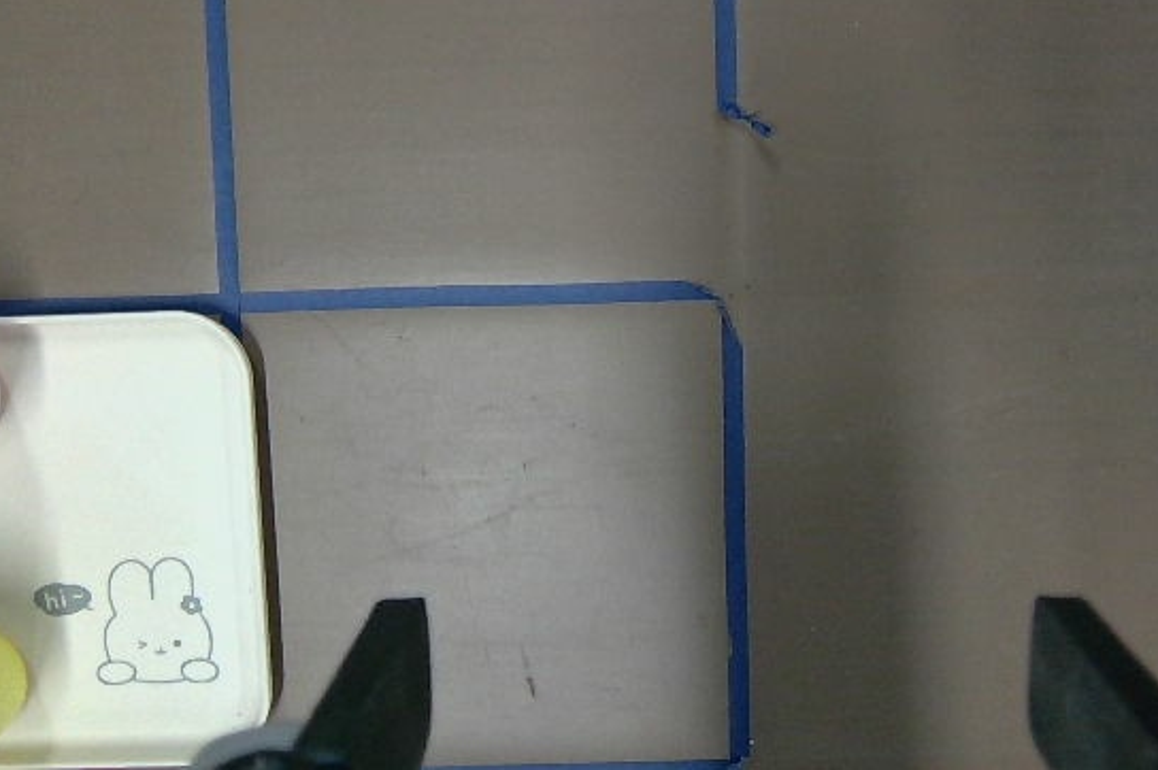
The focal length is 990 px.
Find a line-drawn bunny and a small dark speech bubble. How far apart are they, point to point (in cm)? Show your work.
Line-drawn bunny: pixel (158, 637), depth ≈ 48.2 cm
Small dark speech bubble: pixel (58, 598), depth ≈ 48.1 cm
Gap across the image ≈ 5.2 cm
Depth gap = 48.2 - 48.1 = 0.1 cm
Straight-line distance = √(gap across the image² + depth gap²) = √(5.2² + 0.1²) = 5.2 cm
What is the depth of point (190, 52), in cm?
46.7
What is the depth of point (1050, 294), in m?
0.475
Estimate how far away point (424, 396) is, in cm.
47.7
